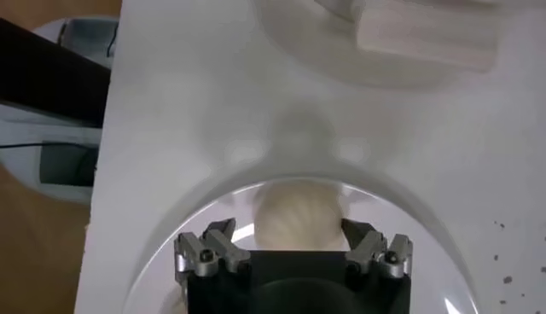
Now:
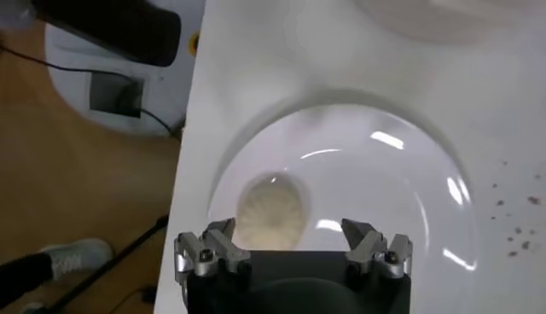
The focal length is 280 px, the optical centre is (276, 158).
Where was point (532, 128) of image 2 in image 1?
[525, 178]
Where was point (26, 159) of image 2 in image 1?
out of view
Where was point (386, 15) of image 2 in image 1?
[328, 64]
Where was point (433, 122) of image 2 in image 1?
[404, 184]
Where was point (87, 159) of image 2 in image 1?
[47, 235]
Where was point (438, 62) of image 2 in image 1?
[398, 111]
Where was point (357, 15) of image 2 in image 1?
[293, 67]
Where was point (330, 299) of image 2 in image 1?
on the gripper
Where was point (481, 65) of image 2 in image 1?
[449, 109]
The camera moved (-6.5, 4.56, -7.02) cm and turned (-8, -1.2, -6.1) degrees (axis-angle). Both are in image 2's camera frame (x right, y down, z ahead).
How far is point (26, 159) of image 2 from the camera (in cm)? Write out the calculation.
Match in image 1: out of view, so can't triangulate
Depth ≈ 109.3 cm
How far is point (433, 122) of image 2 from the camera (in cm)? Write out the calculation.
Match in image 1: (404, 184)
Lens distortion: small
With the camera's turn undone = (404, 184) rotated by (8, 1.2, 6.1) degrees = (409, 159)
Disparity in y = 159 − 122 = 37 px
Pixels from centre = 159 − 158 = 1 px
Depth = (focal length × move down − pixels from centre × move ahead) / disparity = (280 × 4.56 − 1 × (-7.02)) / 37 = (1276.8 − (-7.02)) / 37 = 1283.82 / 37 = 34.7 cm
